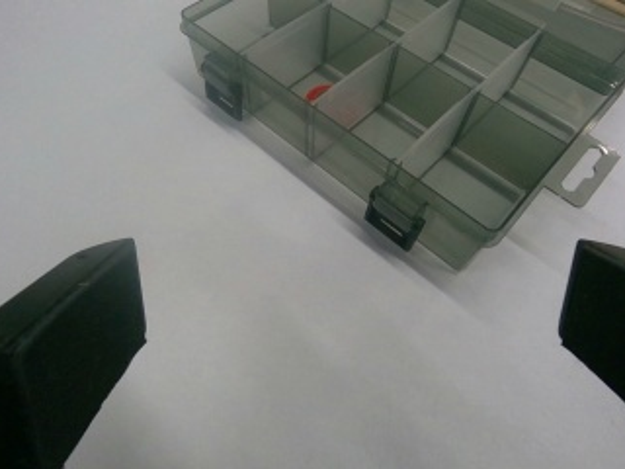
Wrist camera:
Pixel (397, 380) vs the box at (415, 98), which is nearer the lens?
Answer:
pixel (397, 380)
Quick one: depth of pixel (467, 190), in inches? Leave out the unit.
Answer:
8.8
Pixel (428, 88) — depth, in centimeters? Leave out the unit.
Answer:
22.1
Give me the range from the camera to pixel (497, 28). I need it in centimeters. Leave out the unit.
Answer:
24.2
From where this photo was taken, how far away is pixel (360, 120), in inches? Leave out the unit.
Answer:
9.6
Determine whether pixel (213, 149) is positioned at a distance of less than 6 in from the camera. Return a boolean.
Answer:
false
